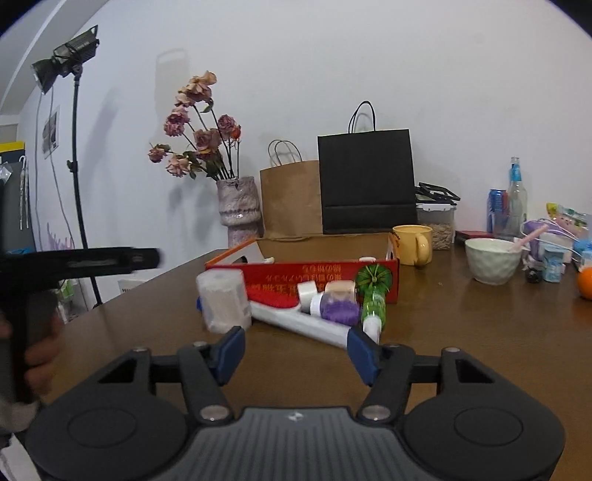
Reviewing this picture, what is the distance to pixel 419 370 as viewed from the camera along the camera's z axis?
0.276ft

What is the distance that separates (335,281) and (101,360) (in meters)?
0.37

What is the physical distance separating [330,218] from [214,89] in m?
0.67

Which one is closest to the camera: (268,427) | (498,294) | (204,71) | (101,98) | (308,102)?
(268,427)

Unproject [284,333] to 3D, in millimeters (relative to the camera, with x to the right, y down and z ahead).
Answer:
(-17, 88, 360)

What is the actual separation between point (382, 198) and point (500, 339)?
0.49 meters

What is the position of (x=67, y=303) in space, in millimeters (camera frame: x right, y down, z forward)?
(-1559, 251, 1382)

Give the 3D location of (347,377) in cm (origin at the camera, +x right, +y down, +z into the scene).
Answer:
(5.1, 11.1, 25.8)

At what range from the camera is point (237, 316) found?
363 millimetres

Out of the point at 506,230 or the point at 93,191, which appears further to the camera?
the point at 93,191

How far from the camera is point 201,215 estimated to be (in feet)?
3.32

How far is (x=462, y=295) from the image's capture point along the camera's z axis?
0.40 meters

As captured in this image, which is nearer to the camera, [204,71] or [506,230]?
[506,230]

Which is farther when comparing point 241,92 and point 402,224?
point 241,92

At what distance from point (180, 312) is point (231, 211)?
43.9 cm

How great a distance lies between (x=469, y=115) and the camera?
24.02 inches

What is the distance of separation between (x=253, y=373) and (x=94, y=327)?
0.36 metres

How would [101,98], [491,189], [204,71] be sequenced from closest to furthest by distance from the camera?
[491,189] < [204,71] < [101,98]

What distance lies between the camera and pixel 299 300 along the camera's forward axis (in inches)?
15.43

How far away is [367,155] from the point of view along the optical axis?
0.66 meters

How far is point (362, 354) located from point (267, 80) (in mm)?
952

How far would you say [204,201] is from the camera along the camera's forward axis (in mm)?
987

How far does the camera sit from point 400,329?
330mm
